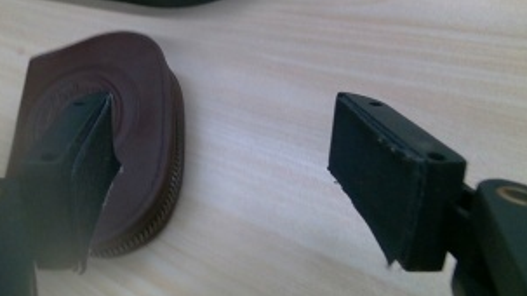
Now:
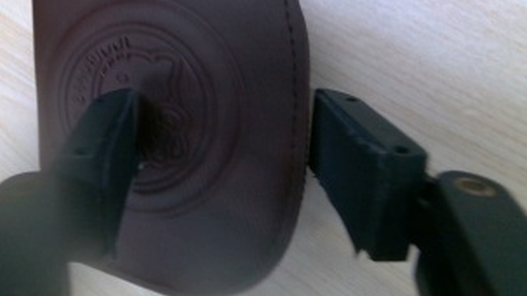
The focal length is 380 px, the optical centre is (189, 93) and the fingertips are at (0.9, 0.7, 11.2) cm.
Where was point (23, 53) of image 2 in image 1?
[7, 135]
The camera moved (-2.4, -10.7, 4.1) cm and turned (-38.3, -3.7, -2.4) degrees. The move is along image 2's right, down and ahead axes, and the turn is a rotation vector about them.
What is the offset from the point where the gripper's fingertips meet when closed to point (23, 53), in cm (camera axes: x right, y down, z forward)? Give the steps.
In image 1: (7, 135)
Lens distortion: small
Corrected for the turn = (7, 135) rotated by (38.3, 3.7, 2.4) degrees = (12, -150)
Parallax in y = -150 − 53 = -203 px
Pixels from centre = -150 − 93 = -243 px
Depth = (focal length × move down − pixels from centre × move ahead) / parallax = (380 × (-10.7) − (-243) × 4.1) / (-203) = (-4066 − (-996.3)) / (-203) = -3069.7 / (-203) = 15.1 cm
Right of the camera = (x − centre x) × depth / focal length = (23 − 189) × 15.1 / 380 = -6.6 cm
Down from the camera = (y − centre y) × depth / focal length = (53 − 93) × 15.1 / 380 = -1.6 cm
Offset = (right, down, depth) − fingertips = (-6.6, -1.6, 15.1) − (0.9, 0.7, 11.2) = (-7.5, -2.3, 3.9) cm
Between the fingers? no
